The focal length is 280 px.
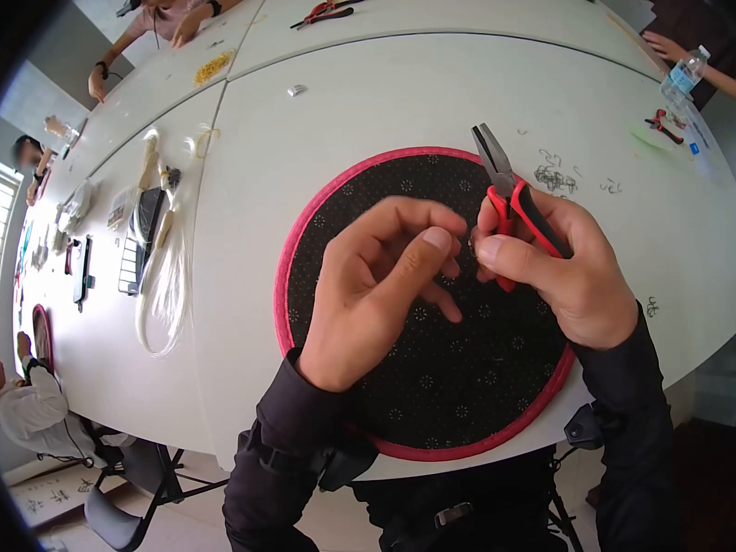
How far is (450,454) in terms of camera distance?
20.6 centimetres

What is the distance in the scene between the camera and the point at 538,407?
202 mm

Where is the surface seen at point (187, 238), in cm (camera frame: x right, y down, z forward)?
(-23.3, -5.1, 30.8)

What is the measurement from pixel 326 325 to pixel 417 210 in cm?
8.4

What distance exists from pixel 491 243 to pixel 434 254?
0.034 metres

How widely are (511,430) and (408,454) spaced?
97 millimetres

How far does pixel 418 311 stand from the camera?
0.240 metres

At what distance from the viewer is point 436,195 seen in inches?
10.18

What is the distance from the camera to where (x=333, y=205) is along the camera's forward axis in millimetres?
269

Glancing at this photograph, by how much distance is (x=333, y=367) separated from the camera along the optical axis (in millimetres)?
153

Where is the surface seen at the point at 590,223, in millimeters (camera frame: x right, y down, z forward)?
(130, -33, 126)

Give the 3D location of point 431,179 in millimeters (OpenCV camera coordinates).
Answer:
(62, -96, 262)

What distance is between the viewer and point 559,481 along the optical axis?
1.037 m

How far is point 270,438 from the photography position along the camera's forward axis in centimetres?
16.7

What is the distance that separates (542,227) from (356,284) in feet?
0.364

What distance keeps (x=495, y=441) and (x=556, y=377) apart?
8.2cm

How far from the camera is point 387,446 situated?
0.215 m
